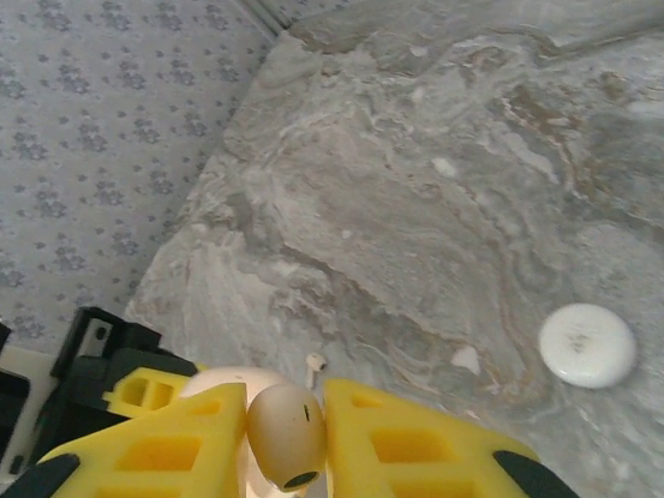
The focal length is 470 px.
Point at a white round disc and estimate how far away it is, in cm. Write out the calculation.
Position in the image: (587, 348)
Endpoints: (587, 304), (587, 387)
Apparent size = 387 - 304 = 83 px
True size ≈ 4.8 cm
Distance from the camera = focal length * true size / apparent size = 470 * 4.8 / 83 = 27.2 cm
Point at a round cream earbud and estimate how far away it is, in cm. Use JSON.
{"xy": [286, 424], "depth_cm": 8.7}
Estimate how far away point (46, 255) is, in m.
0.680
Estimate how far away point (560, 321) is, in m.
0.286
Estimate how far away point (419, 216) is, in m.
0.423
